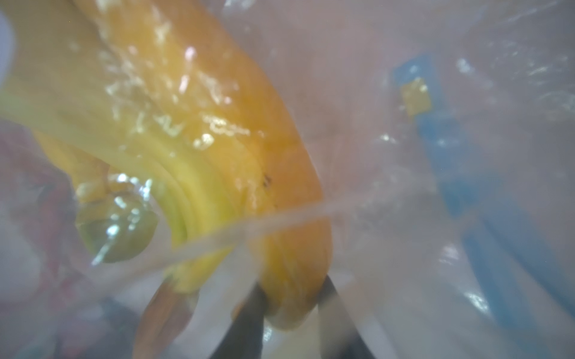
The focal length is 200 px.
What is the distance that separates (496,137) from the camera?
3.16 inches

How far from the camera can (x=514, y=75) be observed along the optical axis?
7.4 cm

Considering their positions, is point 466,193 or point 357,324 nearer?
point 466,193

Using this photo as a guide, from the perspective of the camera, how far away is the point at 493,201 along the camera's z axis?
0.086 meters

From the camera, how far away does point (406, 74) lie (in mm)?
89

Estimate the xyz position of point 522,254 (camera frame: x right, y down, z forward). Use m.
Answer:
(0.101, 0.033, 0.087)

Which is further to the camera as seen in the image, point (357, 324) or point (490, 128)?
point (357, 324)

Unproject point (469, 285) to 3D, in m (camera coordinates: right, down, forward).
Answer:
(0.089, 0.052, 0.099)

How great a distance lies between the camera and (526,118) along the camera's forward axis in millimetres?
75

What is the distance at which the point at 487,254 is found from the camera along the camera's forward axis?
0.092m

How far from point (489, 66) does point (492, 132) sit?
23 millimetres

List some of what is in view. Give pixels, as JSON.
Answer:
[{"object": "banana", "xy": [236, 140]}]

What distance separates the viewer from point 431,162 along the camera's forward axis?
0.305 feet

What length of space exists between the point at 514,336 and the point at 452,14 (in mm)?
138

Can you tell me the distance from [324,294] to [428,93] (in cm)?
9.0

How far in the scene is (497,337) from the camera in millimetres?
99

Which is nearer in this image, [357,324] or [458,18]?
[458,18]

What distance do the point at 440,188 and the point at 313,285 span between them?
72mm
